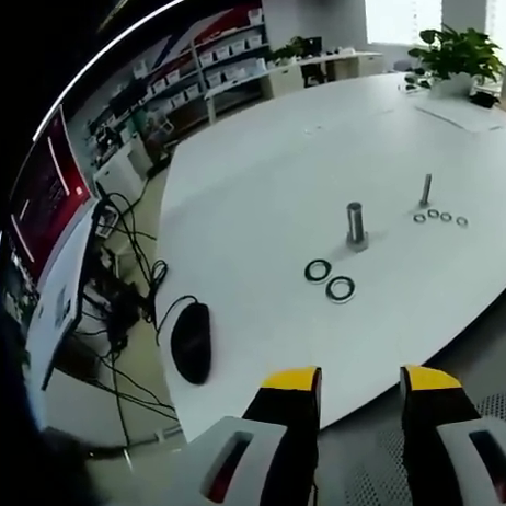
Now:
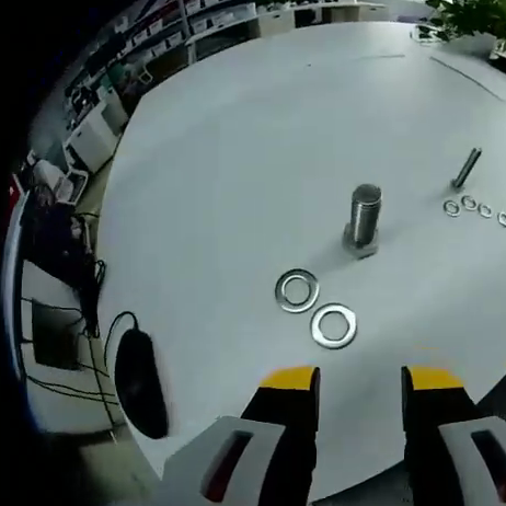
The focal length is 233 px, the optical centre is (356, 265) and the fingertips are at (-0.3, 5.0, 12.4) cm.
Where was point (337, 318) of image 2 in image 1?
[344, 285]
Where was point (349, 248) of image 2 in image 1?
[351, 244]
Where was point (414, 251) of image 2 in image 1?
[393, 245]
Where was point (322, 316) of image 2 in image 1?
[334, 284]
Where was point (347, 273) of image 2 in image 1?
[350, 260]
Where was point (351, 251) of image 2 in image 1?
[351, 246]
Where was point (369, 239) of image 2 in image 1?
[361, 238]
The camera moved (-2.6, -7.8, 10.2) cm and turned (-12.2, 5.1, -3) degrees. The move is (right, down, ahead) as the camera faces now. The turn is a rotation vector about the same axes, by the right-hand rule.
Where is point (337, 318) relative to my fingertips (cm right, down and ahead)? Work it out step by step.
In image 1: (344, 285)
Lens distortion: small
Without the rotation = (344, 285) rotated by (12.2, -5.1, 3) degrees = (323, 234)
Disparity in y = 234 - 318 = -84 px
Pixels from centre = 234 - 265 = -31 px
Depth = (focal length * move down - pixels from centre * move ahead) / disparity = (233 * (-7.8) - (-31) * 10.2) / (-84) = (-1817.4 - (-316.2)) / (-84) = -1501.2 / (-84) = 17.9 cm
Right of the camera = (x - centre x) * depth / focal length = (337 - 356) * 17.9 / 233 = -1.5 cm
Down from the camera = (y - centre y) * depth / focal length = (318 - 265) * 17.9 / 233 = 4.1 cm
Offset = (right, down, depth) - fingertips = (-1.5, 4.1, 17.9) - (-0.3, 5.0, 12.4) = (-1.2, -0.9, 5.5) cm
Between the fingers? no
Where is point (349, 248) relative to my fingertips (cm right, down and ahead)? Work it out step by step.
In image 1: (351, 244)
Lens distortion: small
Without the rotation = (351, 244) rotated by (12.2, -5.1, 3) degrees = (332, 191)
Disparity in y = 191 - 248 = -57 px
Pixels from centre = 191 - 265 = -74 px
Depth = (focal length * move down - pixels from centre * move ahead) / disparity = (233 * (-7.8) - (-74) * 10.2) / (-57) = (-1817.4 - (-754.8)) / (-57) = -1062.6 / (-57) = 18.6 cm
Right of the camera = (x - centre x) * depth / focal length = (349 - 356) * 18.6 / 233 = -0.6 cm
Down from the camera = (y - centre y) * depth / focal length = (248 - 265) * 18.6 / 233 = -1.4 cm
Offset = (right, down, depth) - fingertips = (-0.6, -1.4, 18.6) - (-0.3, 5.0, 12.4) = (-0.3, -6.4, 6.2) cm
Between the fingers? no
